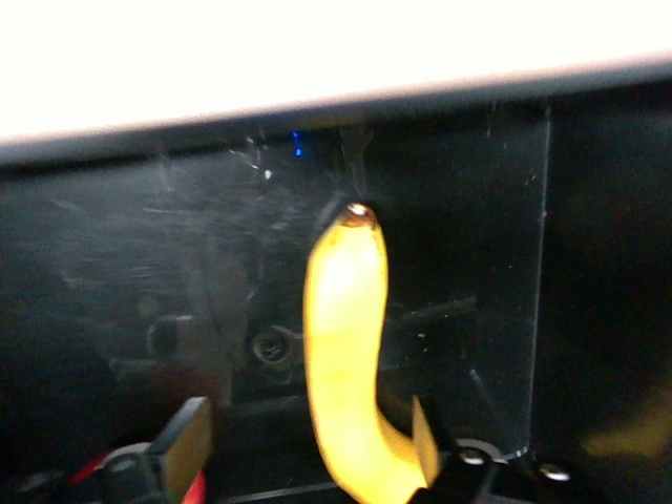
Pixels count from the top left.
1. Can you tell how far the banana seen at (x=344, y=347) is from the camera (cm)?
The banana seen at (x=344, y=347) sits about 19.0 cm away.
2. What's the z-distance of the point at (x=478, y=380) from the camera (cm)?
About 24.7 cm from the camera.
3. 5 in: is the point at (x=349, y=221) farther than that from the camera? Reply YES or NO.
YES
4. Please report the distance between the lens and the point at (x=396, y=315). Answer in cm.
22.7 cm, roughly.
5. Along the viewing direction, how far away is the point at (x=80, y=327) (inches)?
About 8.4 in.
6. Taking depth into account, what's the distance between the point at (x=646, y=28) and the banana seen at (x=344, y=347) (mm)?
About 173 mm, straight-line.
